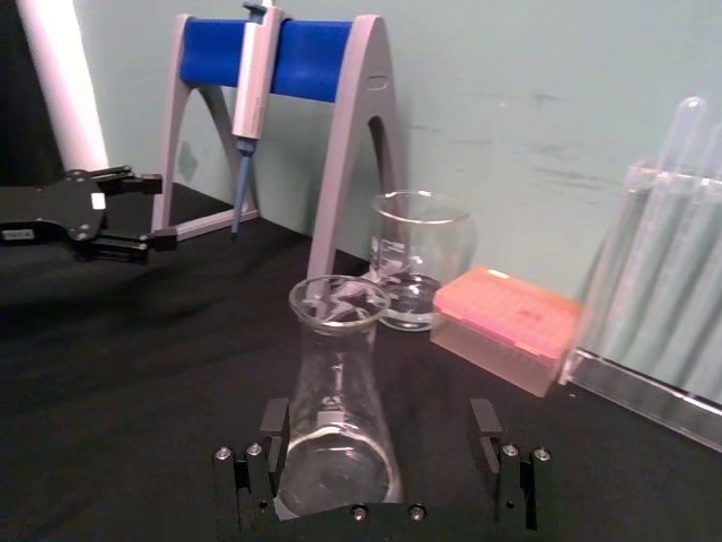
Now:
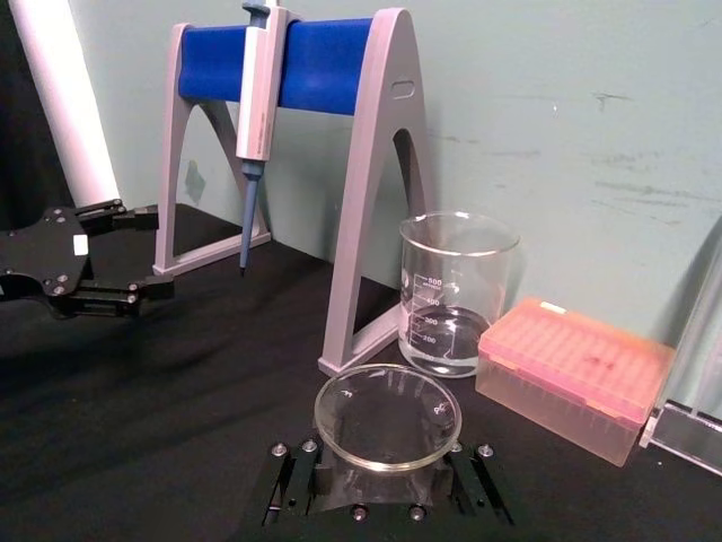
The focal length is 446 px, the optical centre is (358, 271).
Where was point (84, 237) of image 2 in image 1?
[101, 195]
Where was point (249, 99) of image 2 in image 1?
[246, 84]
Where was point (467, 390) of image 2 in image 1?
[424, 341]
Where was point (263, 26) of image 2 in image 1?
[260, 22]
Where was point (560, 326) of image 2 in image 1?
[502, 288]
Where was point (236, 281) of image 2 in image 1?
[226, 250]
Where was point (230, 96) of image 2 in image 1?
[227, 82]
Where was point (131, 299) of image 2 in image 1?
[142, 247]
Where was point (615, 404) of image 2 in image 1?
[537, 345]
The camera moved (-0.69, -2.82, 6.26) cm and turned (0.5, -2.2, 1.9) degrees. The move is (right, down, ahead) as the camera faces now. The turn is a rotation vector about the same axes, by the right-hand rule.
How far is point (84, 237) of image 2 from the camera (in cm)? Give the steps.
Match in image 1: (101, 195)
Lens distortion: small
With the camera's turn undone = (101, 195) rotated by (-0.5, 2.2, -1.9) degrees = (121, 209)
Disparity in x = 121 - 84 = 37 px
Pixels from centre = 121 - 358 = -237 px
Depth = (focal length * move right - pixels from centre * move ahead) / disparity = (446 * (-0.69) - (-237) * 6.26) / 37 = (-307.74 - (-1483.62)) / 37 = 1175.88 / 37 = 31.8 cm
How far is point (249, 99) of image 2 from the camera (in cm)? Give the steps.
Match in image 1: (246, 84)
Lens distortion: small
With the camera's turn undone = (246, 84) rotated by (-0.5, 2.2, -1.9) degrees = (258, 94)
Disparity in x = 258 - 249 = 9 px, too small to triangulate
Depth by eye ~ 35.8 cm
